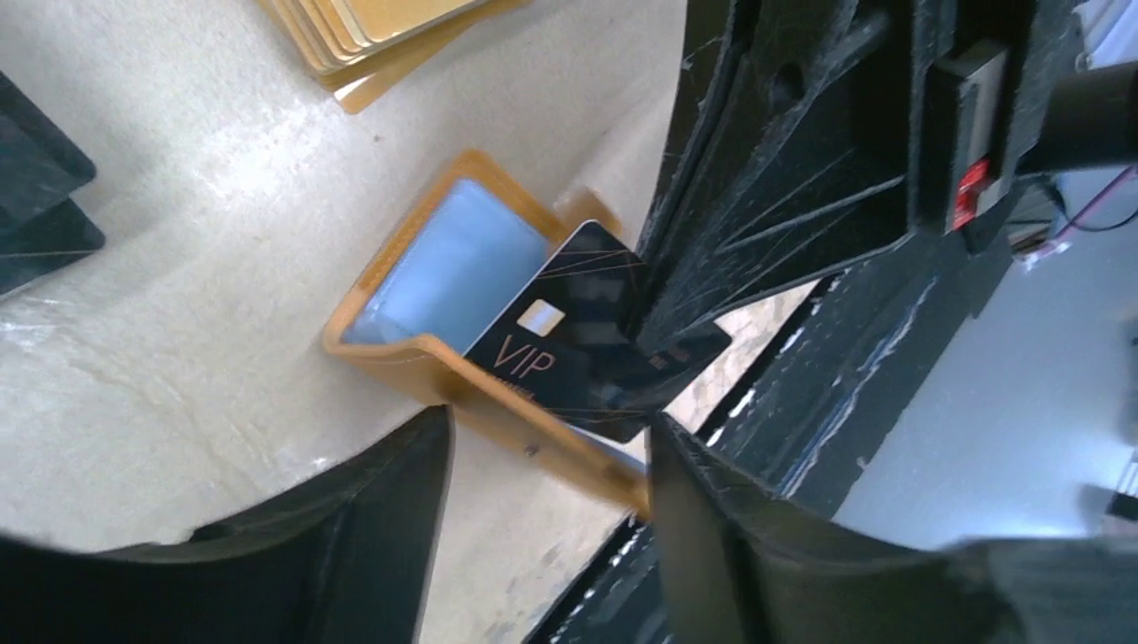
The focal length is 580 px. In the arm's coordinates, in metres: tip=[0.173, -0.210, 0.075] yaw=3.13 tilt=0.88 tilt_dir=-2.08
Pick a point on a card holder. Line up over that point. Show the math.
Card holder: at (456, 262)
Spot straight below the gripper: (546, 421)
Gap right in the image ≈ 0.001 m
Gap up in the image ≈ 0.041 m
Image right, in the arm's axes = (cos(yaw), sin(yaw)) = (cos(3.13), sin(3.13)) = (-1.000, 0.012)
Image up, in the arm's axes = (-sin(yaw), cos(yaw)) = (-0.012, -1.000)
Move = gap right * image right + gap up * image up = 0.001 * (-1.000, 0.012) + 0.041 * (-0.012, -1.000) = (-0.001, -0.041) m
Target = tip + move = (0.173, -0.210) + (-0.001, -0.041) = (0.172, -0.251) m
Distance to move = sqrt((-0.001)^2 + (-0.041)^2) = 0.041 m
Already lined up (within 0.02 m)? 0.041 >= 0.02, so no
